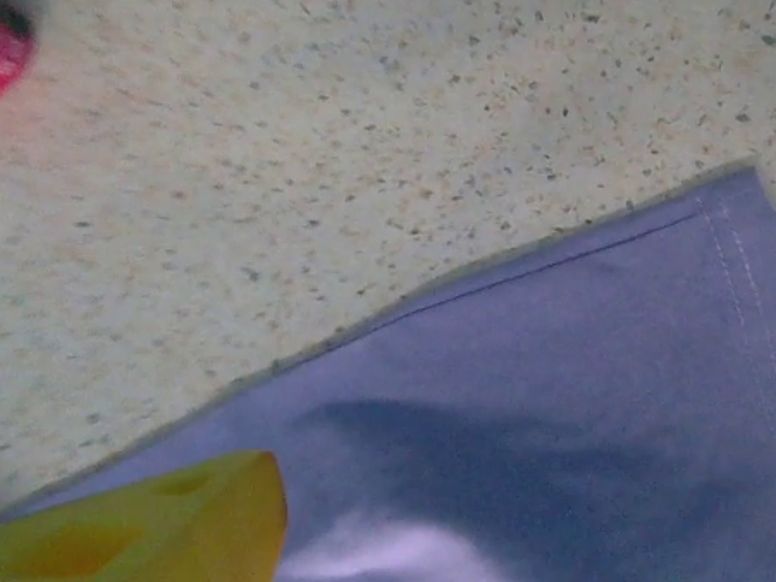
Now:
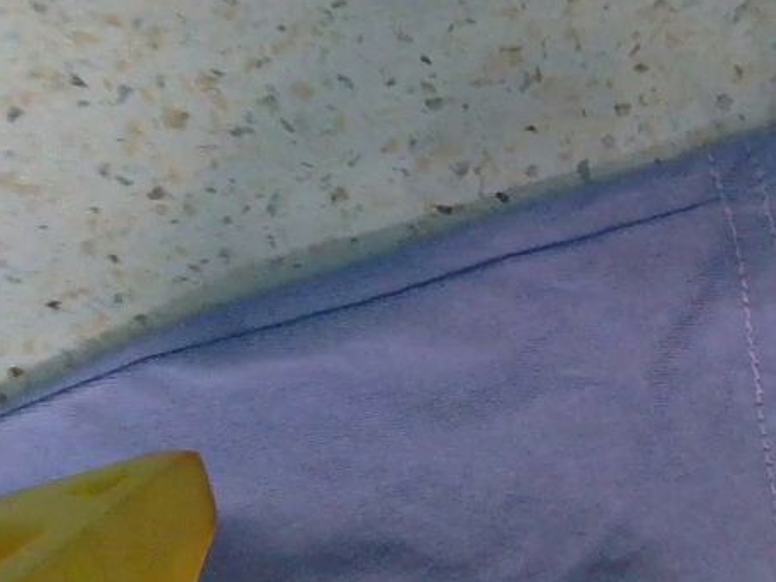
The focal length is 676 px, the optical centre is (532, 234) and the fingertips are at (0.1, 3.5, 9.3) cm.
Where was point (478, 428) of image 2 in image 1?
[583, 349]
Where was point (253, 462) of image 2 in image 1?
[462, 374]
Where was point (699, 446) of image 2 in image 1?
[709, 356]
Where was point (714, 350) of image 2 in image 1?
[712, 296]
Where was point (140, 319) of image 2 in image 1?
[402, 297]
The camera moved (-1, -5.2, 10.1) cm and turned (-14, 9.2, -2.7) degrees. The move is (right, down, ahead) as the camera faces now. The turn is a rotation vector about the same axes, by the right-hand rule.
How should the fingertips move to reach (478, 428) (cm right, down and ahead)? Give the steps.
In image 1: (583, 349)
Lens distortion: small
Without the rotation = (583, 349) rotated by (14, -9.2, 2.7) degrees = (472, 182)
Disparity in y = 182 - 428 = -246 px
Pixels from centre = 182 - 234 = -52 px
Depth = (focal length * move down - pixels from centre * move ahead) / disparity = (676 * (-5.2) - (-52) * 10.1) / (-246) = (-3515.2 - (-525.2)) / (-246) = -2990 / (-246) = 12.2 cm
Right of the camera = (x - centre x) * depth / focal length = (478 - 532) * 12.2 / 676 = -1.0 cm
Down from the camera = (y - centre y) * depth / focal length = (428 - 234) * 12.2 / 676 = 3.5 cm
Offset = (right, down, depth) - fingertips = (-1.0, 3.5, 12.2) - (0.1, 3.5, 9.3) = (-1.1, 0.0, 2.9) cm
Would the fingertips close on that exact spot? no
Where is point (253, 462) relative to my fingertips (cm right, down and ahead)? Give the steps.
In image 1: (462, 374)
Lens distortion: small
Without the rotation = (462, 374) rotated by (14, -9.2, 2.7) degrees = (349, 202)
Disparity in y = 202 - 462 = -260 px
Pixels from centre = 202 - 234 = -32 px
Depth = (focal length * move down - pixels from centre * move ahead) / disparity = (676 * (-5.2) - (-32) * 10.1) / (-260) = (-3515.2 - (-323.2)) / (-260) = -3192 / (-260) = 12.3 cm
Right of the camera = (x - centre x) * depth / focal length = (253 - 532) * 12.3 / 676 = -5.1 cm
Down from the camera = (y - centre y) * depth / focal length = (462 - 234) * 12.3 / 676 = 4.1 cm
Offset = (right, down, depth) - fingertips = (-5.1, 4.1, 12.3) - (0.1, 3.5, 9.3) = (-5.2, 0.6, 3.0) cm
Would the fingertips close on that exact spot? no
